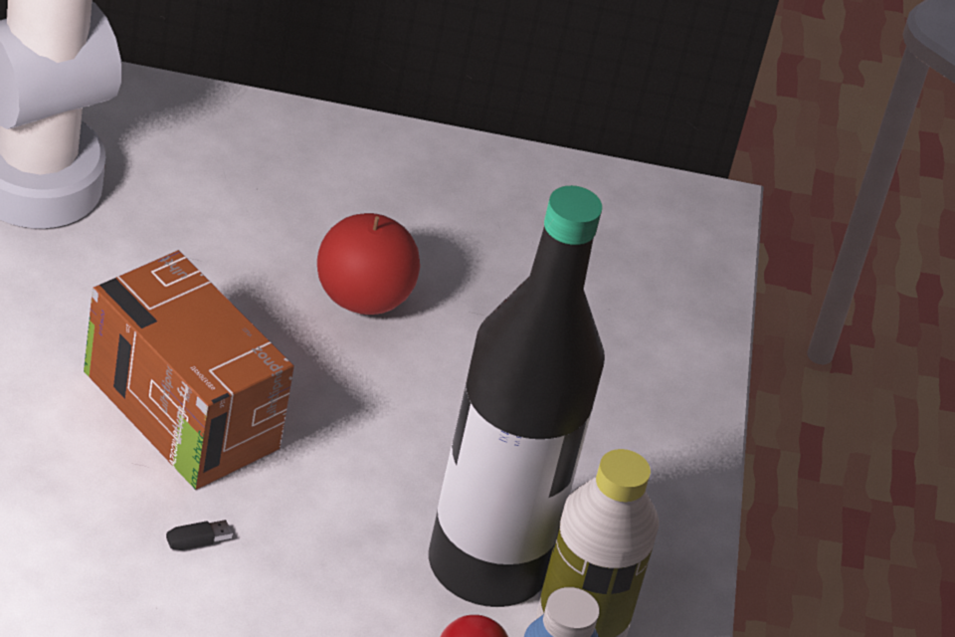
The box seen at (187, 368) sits 200 centimeters from the camera.
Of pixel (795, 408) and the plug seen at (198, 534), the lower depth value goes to the plug seen at (198, 534).
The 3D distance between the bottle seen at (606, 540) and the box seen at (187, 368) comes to 28 centimeters.
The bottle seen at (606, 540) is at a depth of 192 centimeters.
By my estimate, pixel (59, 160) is 217 centimeters from the camera.
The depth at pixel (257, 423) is 204 centimeters.
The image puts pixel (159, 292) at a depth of 205 centimeters.
